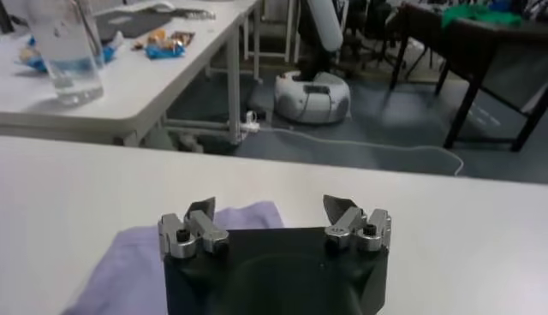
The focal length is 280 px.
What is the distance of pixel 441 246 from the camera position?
266 mm

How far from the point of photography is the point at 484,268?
0.249 metres

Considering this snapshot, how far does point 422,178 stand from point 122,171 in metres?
0.361

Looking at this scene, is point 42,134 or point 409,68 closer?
point 42,134

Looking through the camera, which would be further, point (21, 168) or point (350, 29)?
point (350, 29)

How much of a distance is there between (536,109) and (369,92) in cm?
125.6

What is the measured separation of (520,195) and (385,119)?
206.3 cm

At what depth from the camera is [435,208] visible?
0.307 meters

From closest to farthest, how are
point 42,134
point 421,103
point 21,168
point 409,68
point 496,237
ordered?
1. point 496,237
2. point 21,168
3. point 42,134
4. point 421,103
5. point 409,68

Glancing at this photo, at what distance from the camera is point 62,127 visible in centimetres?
43.8

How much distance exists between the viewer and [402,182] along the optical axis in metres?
0.340

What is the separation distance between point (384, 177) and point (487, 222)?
11.2 centimetres

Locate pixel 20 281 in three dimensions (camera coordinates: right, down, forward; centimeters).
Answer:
(-19.8, 9.3, 21.8)

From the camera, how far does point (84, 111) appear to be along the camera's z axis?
0.445m

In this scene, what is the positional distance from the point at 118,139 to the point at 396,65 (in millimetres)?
2797

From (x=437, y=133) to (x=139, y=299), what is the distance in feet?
7.677

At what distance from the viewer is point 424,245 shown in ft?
0.874

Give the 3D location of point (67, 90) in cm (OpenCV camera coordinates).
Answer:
(-33.9, -11.4, 45.5)

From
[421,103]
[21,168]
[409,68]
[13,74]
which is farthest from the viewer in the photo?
[409,68]

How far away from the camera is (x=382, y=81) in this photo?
9.831ft

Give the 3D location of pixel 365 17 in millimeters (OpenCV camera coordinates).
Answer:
(978, -1588, 3134)

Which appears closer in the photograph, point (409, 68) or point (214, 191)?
point (214, 191)

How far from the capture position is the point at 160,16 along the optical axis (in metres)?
1.128
